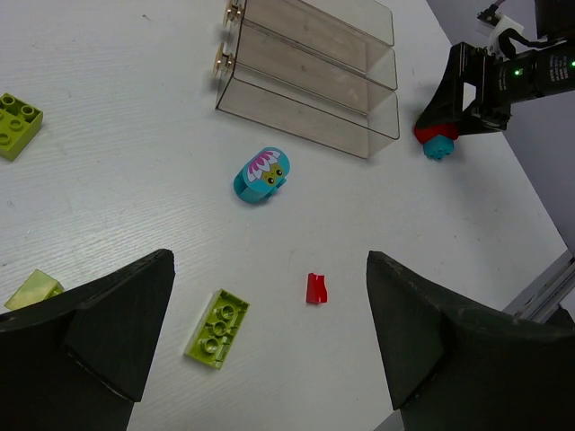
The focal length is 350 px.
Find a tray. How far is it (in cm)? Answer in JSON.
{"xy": [377, 117], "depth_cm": 49.8}
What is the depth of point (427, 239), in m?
0.497
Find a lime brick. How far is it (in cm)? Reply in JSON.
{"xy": [18, 124], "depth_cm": 29.9}
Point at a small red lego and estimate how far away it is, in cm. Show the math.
Position in the image: (316, 288)
Edge pixels: (316, 274), (316, 303)
Size in the image = 303 - 274 = 29 px
Actual size: about 3.2 cm
Distance = focal length * actual size / size in the image = 350 * 3.2 / 29 = 38.6 cm
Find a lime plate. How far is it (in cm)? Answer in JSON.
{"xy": [217, 328], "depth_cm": 32.2}
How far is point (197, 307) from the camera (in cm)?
33.4
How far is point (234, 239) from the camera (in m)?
0.372
